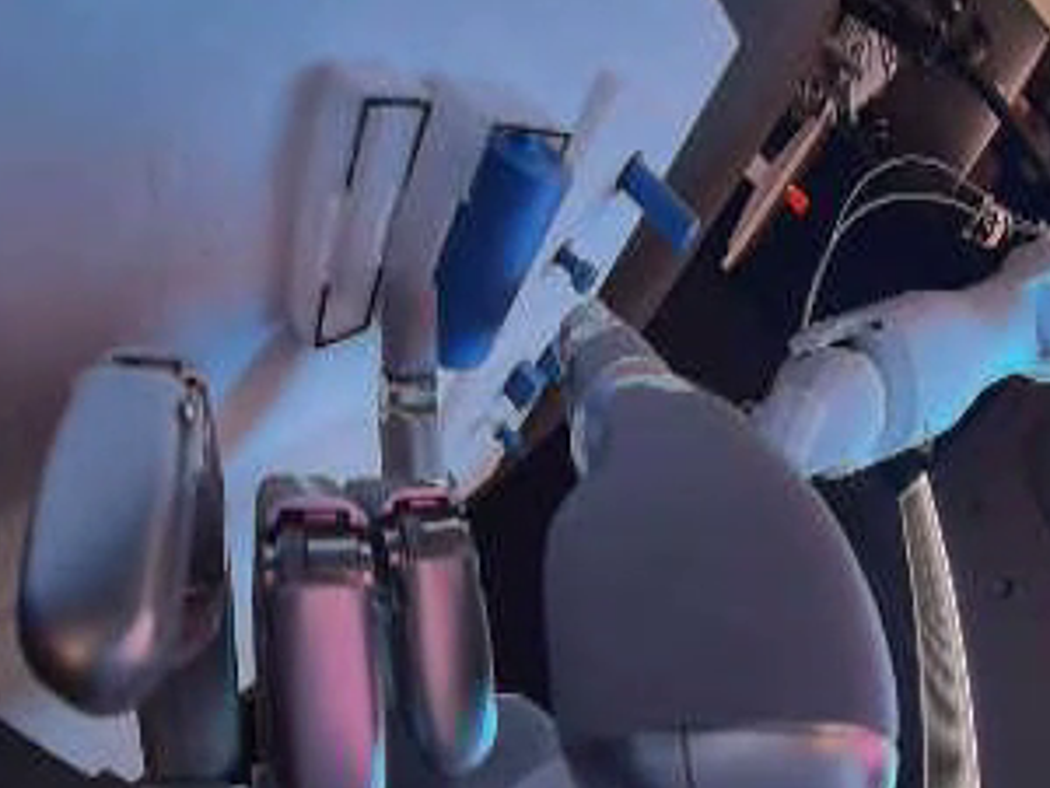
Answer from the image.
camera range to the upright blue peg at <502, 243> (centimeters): 12.0
